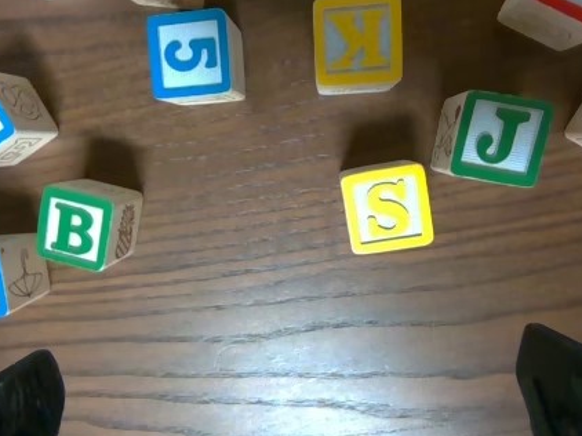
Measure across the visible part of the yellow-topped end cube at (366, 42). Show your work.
True size: about 3.0 cm
Opposite edges: (314, 46), (402, 41)
Size in pixels = sqrt((402 - 314)^2 + (46 - 41)^2) = 88 px
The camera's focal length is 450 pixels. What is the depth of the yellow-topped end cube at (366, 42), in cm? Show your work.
Depth = focal length * true size / size in pixels = 450 * 3.0 / 88 = 15.3 cm
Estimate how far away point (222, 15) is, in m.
0.159
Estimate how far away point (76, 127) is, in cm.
20.2
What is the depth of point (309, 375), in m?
0.208
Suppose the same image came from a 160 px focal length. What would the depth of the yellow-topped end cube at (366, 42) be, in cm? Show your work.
Depth = focal length * true size / size in pixels = 160 * 3.0 / 88 = 5.5 cm
